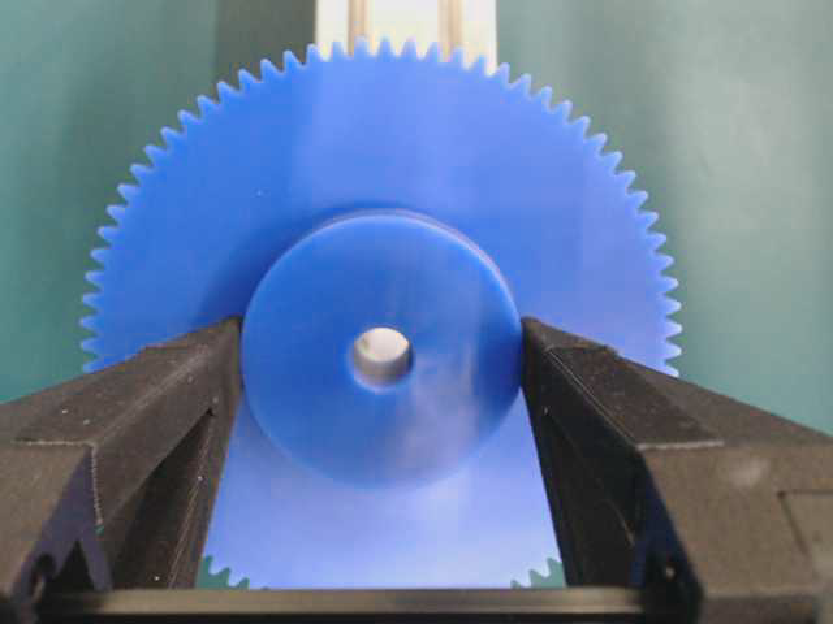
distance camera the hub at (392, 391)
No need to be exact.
approx. 16 centimeters
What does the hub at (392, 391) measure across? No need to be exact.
approx. 5 centimeters
